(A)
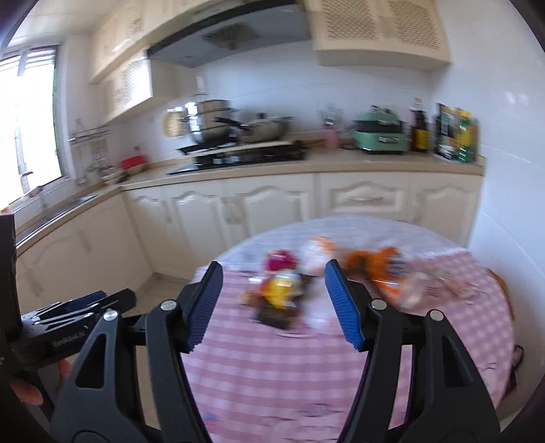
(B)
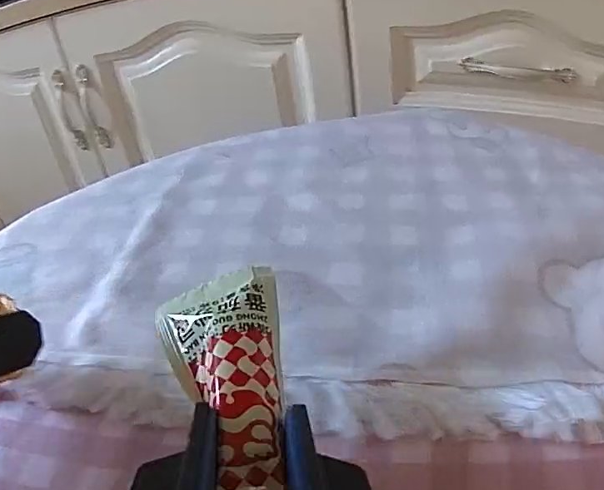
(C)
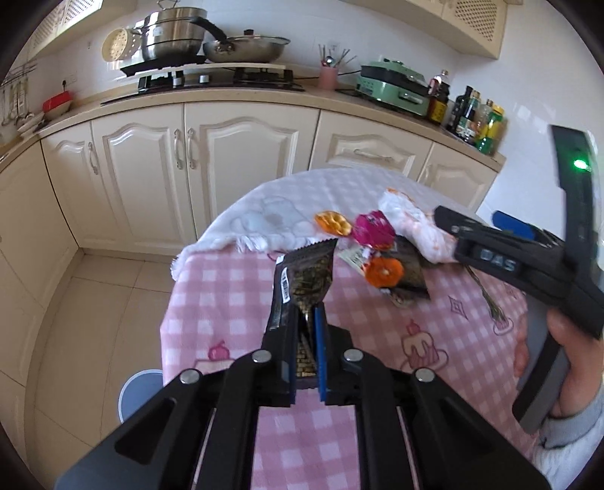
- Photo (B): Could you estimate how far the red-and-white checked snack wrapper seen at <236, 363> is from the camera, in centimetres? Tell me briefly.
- Close to 13.0 centimetres.
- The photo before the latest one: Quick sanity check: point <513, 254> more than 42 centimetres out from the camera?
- No.
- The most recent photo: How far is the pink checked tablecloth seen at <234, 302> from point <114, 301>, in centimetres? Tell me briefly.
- Approximately 106.0 centimetres.
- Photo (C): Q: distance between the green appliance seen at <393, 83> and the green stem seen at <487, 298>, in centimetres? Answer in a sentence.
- The distance is about 77.9 centimetres.
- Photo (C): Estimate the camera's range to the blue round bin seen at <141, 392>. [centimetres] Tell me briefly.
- About 45.5 centimetres.
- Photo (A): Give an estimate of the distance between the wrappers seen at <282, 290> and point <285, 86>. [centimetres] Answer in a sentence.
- It comes to 129.6 centimetres.
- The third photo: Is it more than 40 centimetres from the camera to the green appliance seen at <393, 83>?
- Yes.
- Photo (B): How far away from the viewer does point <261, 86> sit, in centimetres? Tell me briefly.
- Depth: 65.1 centimetres.
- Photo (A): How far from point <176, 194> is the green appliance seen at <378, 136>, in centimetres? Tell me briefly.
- Straight line: 103.6 centimetres.
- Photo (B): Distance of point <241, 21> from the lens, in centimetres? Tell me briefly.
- Roughly 59.5 centimetres from the viewpoint.
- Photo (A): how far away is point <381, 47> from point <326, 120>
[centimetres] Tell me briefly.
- Estimated: 57.0 centimetres.
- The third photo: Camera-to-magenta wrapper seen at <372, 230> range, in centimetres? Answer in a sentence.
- The depth is 19.7 centimetres.
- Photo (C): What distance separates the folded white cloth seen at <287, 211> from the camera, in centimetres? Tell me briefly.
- About 26.7 centimetres from the camera.
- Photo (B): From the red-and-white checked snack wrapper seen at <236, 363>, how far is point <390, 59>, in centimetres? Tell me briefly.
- 53.9 centimetres
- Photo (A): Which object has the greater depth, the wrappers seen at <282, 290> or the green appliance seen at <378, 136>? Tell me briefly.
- The green appliance, by depth.
